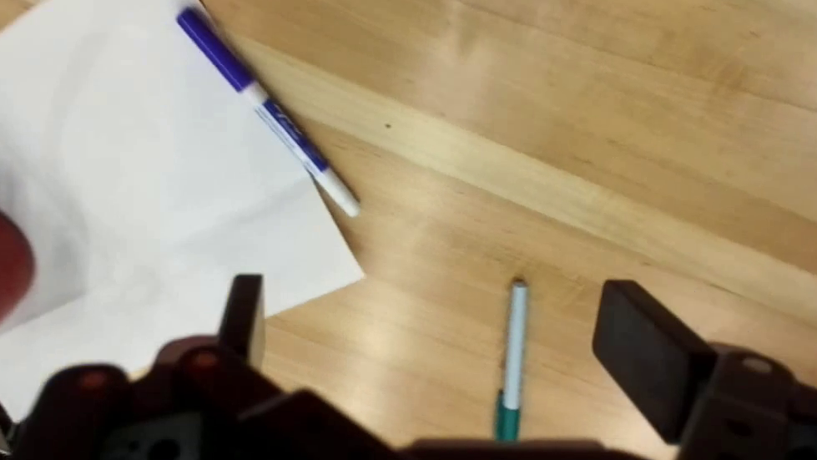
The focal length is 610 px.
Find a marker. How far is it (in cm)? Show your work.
Location: (222, 58)
Edge pixels: (183, 10), (356, 214)
Size in the image = √((356 − 183)² + (214 − 10)²) = 267 px
Actual size ≈ 13.7 cm
Distance = focal length × actual size ÷ size in the image = 610 × 13.7 ÷ 267 = 31.3 cm
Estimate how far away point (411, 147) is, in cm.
32.8
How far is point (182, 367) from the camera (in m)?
0.11
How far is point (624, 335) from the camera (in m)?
0.15
